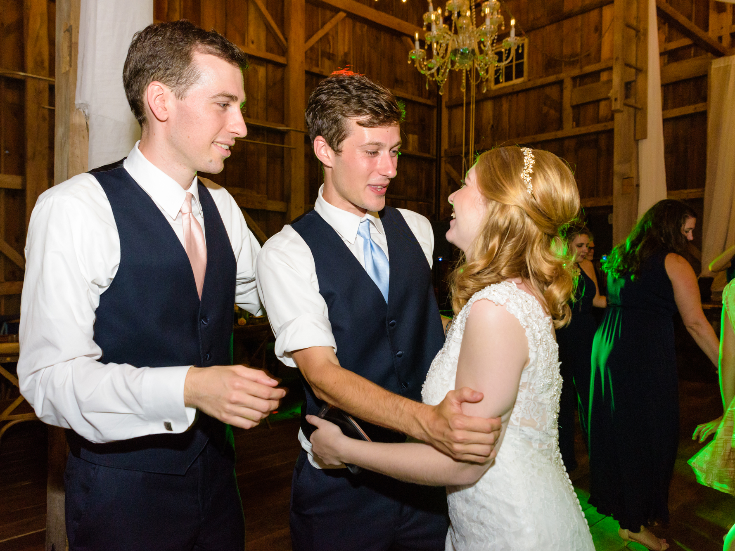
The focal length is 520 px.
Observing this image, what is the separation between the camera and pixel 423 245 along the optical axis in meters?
1.69

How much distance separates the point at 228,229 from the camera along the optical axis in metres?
1.49

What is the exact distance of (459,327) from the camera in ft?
4.18

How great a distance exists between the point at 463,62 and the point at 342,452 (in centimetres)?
497

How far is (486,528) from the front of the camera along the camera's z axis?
1209mm

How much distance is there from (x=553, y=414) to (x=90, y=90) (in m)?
1.55

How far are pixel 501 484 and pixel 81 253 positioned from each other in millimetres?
1049

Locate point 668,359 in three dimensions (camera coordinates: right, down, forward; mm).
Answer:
(1575, 441, 2727)

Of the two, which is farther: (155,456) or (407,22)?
(407,22)

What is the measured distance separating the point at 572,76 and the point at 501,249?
23.9ft

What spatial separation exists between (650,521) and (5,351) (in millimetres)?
3732

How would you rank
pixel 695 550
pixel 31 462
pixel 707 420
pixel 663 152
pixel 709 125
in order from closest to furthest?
pixel 695 550, pixel 31 462, pixel 707 420, pixel 663 152, pixel 709 125

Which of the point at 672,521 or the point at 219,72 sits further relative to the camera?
the point at 672,521

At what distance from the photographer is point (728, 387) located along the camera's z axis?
89.4 inches

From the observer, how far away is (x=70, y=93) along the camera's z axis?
177cm

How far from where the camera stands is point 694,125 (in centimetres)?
671

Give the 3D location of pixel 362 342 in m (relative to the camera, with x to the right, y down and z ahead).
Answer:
(-0.01, 0.18, 1.37)

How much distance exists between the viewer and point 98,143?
153 centimetres

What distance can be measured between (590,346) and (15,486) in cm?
379

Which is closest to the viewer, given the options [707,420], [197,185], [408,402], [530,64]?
[408,402]

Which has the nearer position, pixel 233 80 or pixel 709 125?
pixel 233 80

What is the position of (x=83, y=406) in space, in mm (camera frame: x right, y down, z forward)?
(-526, 242, 954)

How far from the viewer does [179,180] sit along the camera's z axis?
4.27ft
